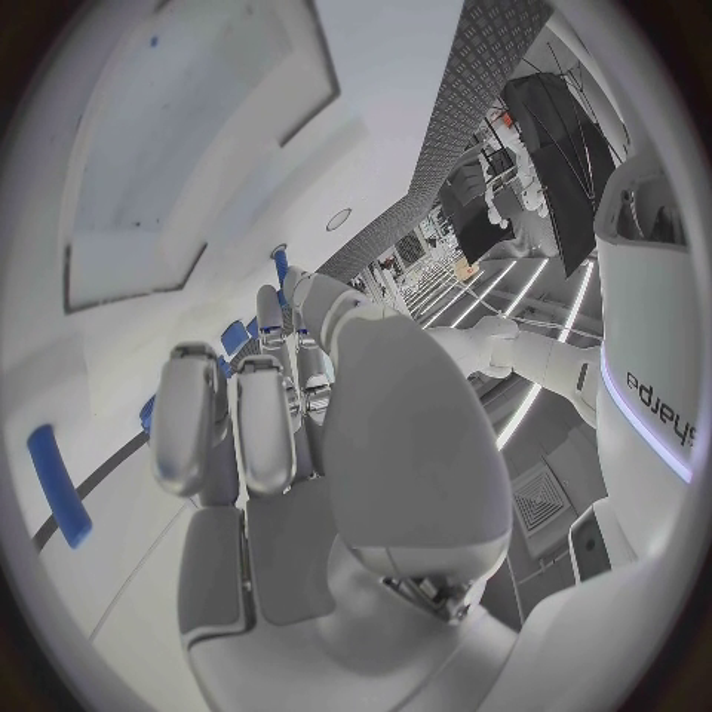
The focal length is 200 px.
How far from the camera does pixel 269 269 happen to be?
124 mm

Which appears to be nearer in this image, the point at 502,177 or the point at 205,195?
the point at 205,195

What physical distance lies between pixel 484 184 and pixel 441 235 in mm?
1853

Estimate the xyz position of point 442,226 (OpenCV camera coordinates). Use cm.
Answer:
(168.1, -185.1, 306.5)

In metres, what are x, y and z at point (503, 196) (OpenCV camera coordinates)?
(1.746, -1.435, 1.571)

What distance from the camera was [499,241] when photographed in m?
2.78

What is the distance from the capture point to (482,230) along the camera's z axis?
8.850 feet

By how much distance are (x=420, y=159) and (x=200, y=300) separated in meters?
0.20

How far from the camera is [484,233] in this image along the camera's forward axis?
2.72m

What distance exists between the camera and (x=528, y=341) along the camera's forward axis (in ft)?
1.15

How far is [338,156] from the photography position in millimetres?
68

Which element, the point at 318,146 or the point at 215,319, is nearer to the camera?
the point at 318,146

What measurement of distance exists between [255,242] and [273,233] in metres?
0.01

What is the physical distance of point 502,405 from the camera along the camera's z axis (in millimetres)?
2859

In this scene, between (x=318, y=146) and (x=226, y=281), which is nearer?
(x=318, y=146)

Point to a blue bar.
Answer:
(60, 482)

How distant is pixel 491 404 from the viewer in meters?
3.03
